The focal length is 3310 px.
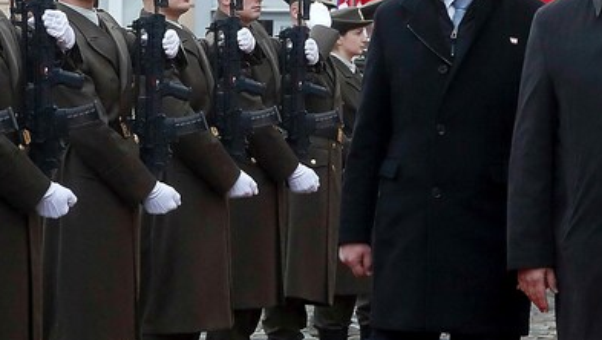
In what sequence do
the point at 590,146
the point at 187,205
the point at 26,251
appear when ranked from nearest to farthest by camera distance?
the point at 590,146
the point at 26,251
the point at 187,205

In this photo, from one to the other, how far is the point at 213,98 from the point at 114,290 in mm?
1695

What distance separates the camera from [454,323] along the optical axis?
30.3ft

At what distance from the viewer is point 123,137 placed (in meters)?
11.7

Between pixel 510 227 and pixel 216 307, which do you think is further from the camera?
pixel 216 307

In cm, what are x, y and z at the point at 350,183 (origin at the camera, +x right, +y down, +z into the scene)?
(14, 4, 950)

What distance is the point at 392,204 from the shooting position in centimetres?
945

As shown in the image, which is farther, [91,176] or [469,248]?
[91,176]

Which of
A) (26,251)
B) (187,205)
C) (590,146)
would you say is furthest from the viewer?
(187,205)

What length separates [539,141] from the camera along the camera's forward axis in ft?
28.8

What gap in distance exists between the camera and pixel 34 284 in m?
10.7

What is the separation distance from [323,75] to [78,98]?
410cm

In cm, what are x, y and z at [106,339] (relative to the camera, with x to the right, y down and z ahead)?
(-67, 58, 1139)

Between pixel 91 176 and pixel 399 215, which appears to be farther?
pixel 91 176

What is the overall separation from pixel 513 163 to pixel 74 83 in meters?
2.61

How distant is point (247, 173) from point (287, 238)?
4.00ft

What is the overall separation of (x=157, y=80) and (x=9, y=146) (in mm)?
1767

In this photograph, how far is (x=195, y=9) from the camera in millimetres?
27833

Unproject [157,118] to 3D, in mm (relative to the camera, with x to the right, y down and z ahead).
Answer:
(-518, -185, 11922)

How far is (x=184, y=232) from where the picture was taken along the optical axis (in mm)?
12472

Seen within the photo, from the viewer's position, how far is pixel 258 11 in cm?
1389

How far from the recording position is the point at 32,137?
10.9m

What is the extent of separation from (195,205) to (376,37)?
3.06 m
